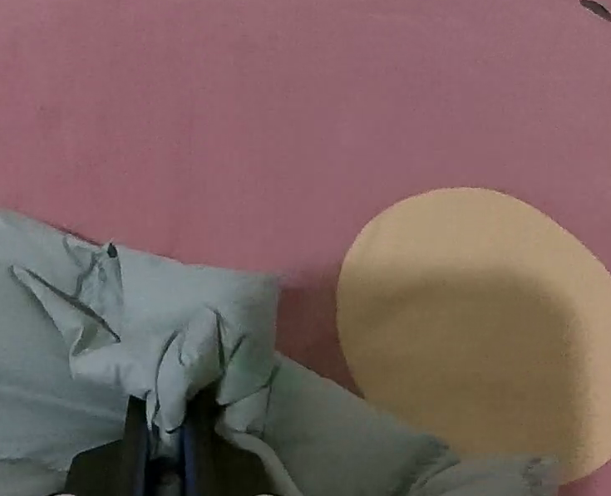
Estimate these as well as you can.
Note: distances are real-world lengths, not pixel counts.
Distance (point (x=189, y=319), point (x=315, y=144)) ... 96 mm
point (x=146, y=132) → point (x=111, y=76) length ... 46 mm
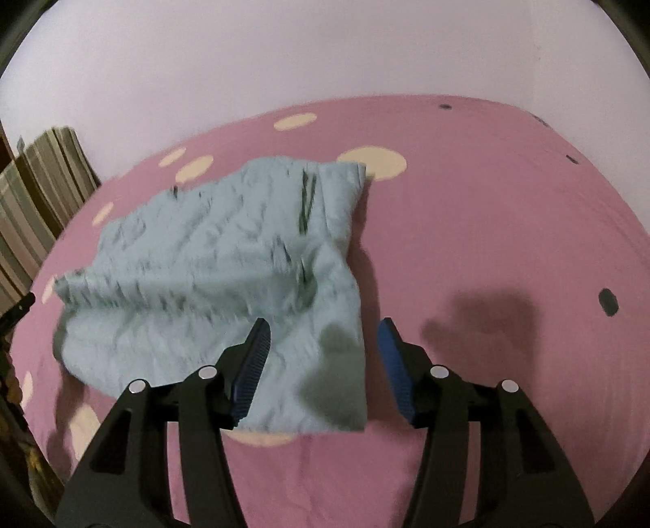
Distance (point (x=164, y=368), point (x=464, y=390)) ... 258 mm
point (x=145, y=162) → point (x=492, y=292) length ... 1136 mm
